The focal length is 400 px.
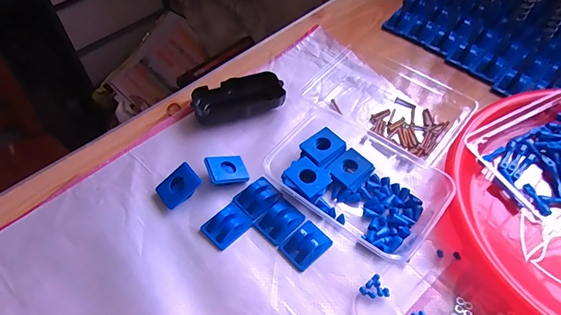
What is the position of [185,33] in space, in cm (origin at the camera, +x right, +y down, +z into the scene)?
(-29.8, -38.6, 123.8)

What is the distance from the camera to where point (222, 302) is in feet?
1.16

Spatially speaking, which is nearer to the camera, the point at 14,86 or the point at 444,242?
the point at 444,242

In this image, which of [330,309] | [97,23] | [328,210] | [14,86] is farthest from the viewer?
[97,23]

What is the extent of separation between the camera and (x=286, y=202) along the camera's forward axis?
41.8cm

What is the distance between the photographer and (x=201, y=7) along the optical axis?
1222 millimetres

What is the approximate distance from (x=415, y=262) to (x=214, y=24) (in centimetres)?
101.8

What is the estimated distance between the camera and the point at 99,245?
1.253 ft

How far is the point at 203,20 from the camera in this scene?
4.041 ft

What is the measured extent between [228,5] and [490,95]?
2.764 feet

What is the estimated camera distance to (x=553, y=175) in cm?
43.1

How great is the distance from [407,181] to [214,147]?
0.717 feet

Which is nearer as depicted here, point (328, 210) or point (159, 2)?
point (328, 210)

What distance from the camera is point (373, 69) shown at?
549 mm

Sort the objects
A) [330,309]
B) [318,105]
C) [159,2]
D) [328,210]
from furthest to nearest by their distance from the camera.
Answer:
[159,2]
[318,105]
[328,210]
[330,309]

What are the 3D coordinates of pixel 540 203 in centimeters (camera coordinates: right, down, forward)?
(25.6, 4.6, 40.6)

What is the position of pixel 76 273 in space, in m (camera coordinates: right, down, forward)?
(-0.196, 0.111, 0.369)

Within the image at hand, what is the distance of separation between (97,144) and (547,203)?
49.0 centimetres

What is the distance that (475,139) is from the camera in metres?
0.43

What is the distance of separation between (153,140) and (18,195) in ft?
0.51

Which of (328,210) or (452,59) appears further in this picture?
(452,59)

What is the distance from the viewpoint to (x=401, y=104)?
0.51 meters

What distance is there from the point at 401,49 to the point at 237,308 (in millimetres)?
420
